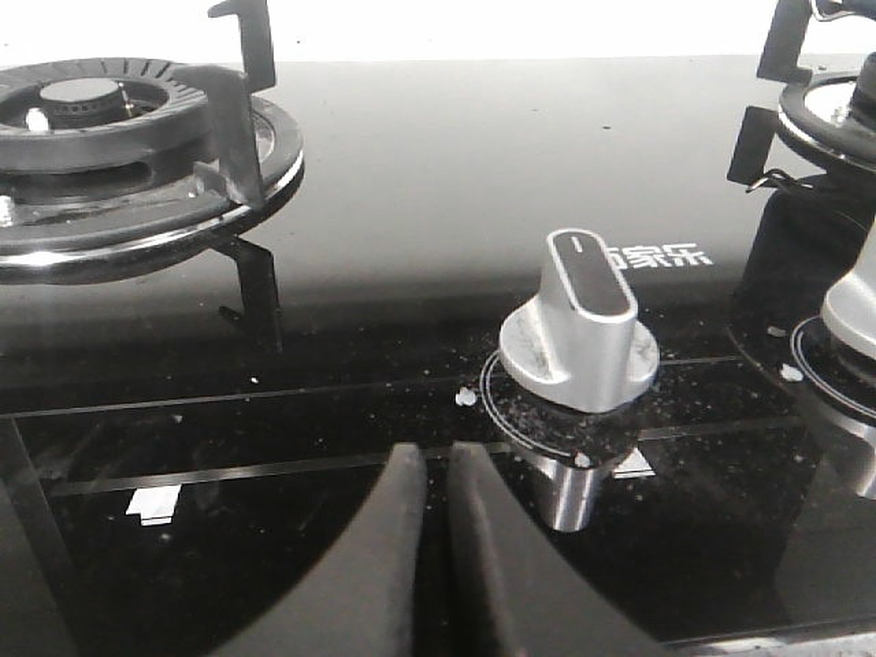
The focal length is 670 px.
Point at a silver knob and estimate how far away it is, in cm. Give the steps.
Pixel: (578, 329)
Edges: (552, 402), (619, 269)
Size in the image = √((619 − 552)² + (402 − 269)²) = 149 px
Physical size ≈ 3.7 cm
Distance = focal length × physical size ÷ size in the image = 670 × 3.7 ÷ 149 = 16.6 cm
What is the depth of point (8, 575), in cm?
13.9
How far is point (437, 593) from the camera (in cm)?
11.3
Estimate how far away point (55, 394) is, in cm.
18.4
